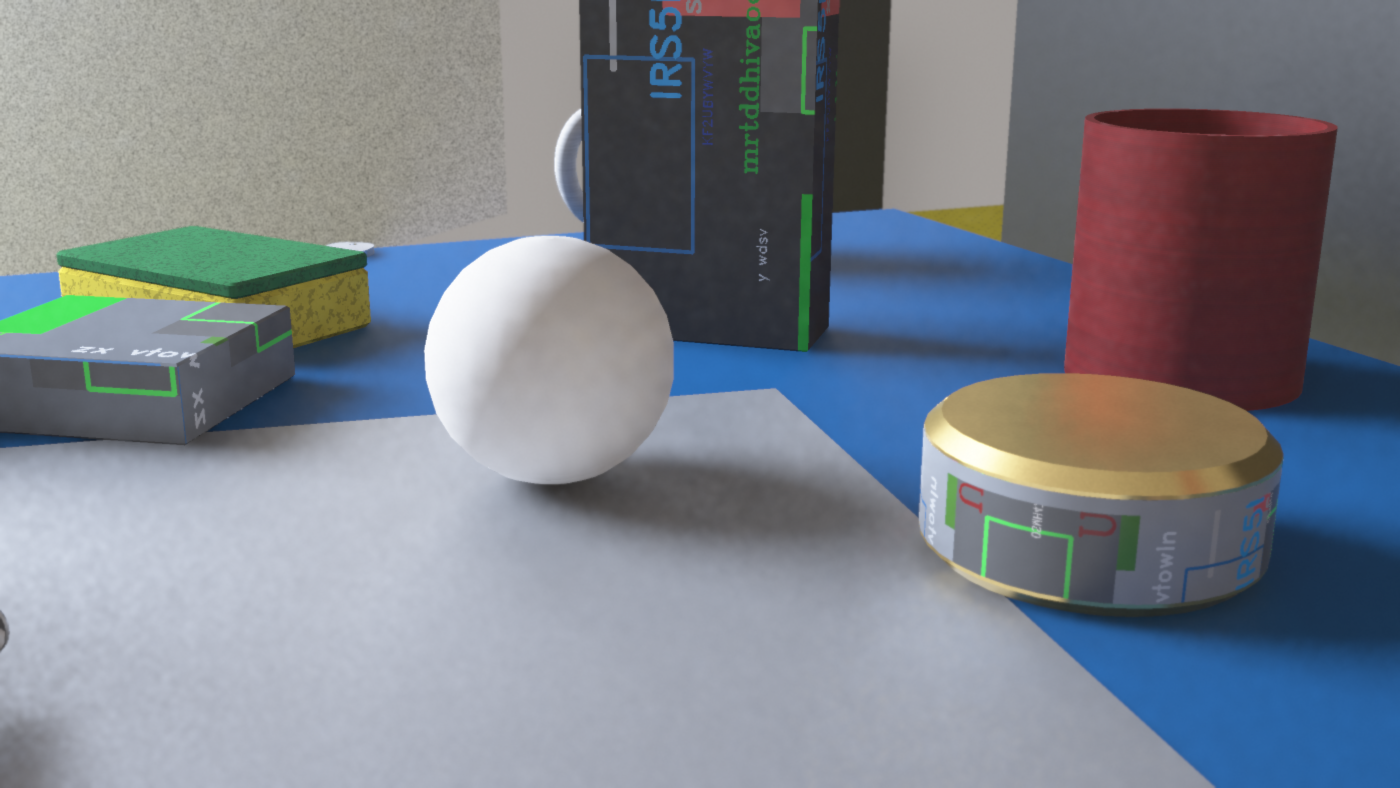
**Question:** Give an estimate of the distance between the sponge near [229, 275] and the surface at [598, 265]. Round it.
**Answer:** 20 centimeters

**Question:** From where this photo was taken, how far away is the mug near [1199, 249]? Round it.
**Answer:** 46 centimeters

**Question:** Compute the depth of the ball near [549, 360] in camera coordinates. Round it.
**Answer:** 37 centimeters

